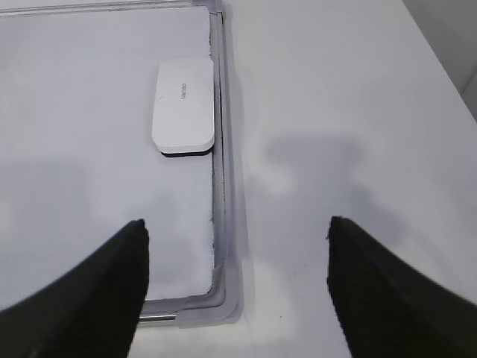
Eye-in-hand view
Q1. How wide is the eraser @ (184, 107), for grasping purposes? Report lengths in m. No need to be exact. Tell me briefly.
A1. The real-world width of the eraser @ (184, 107) is close to 0.06 m.

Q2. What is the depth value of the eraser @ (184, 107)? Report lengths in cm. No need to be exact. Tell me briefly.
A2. The eraser @ (184, 107) appears at a camera distance of 38 cm.

